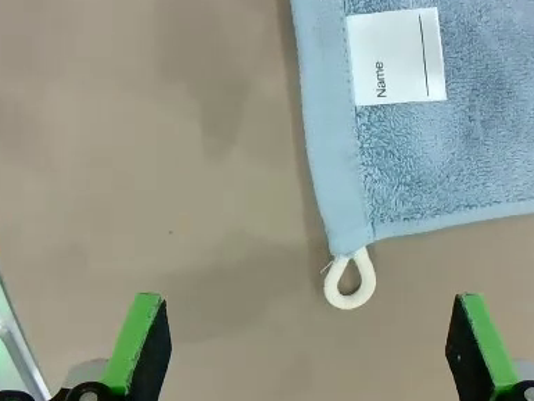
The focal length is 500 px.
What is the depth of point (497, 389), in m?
0.095
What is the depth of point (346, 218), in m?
0.193
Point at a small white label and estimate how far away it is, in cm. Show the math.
Position in the image: (395, 53)
Edge pixels: (391, 11), (400, 102)
Span in the image = sqrt((400 - 391)**2 + (102 - 11)**2) = 91 px
Physical span ~ 3.3 cm
Depth = focal length * physical span / span in the image = 500 * 3.3 / 91 = 18.1 cm
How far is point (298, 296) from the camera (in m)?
0.207
